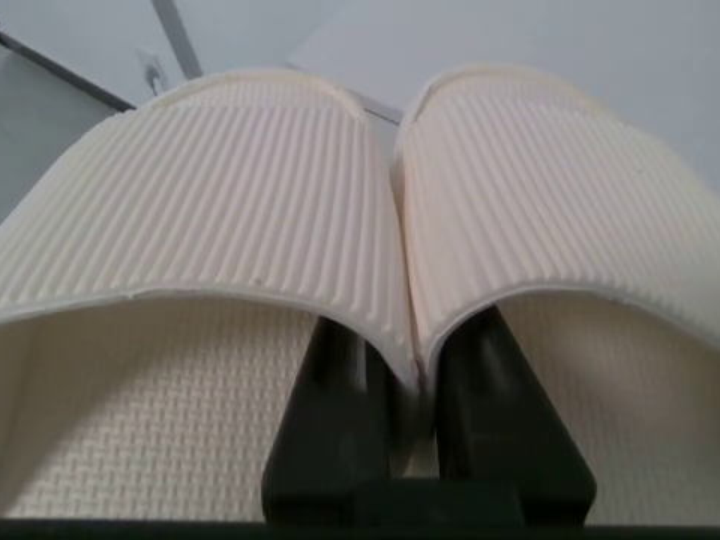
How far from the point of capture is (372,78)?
34.7 cm

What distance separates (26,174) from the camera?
145.0 centimetres

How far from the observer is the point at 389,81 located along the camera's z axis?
34.3 centimetres

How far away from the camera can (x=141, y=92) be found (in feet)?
3.496

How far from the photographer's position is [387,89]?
33.9 centimetres

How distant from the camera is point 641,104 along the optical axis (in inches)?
12.16

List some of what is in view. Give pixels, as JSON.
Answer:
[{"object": "slippers", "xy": [399, 212]}]

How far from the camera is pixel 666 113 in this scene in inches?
11.94
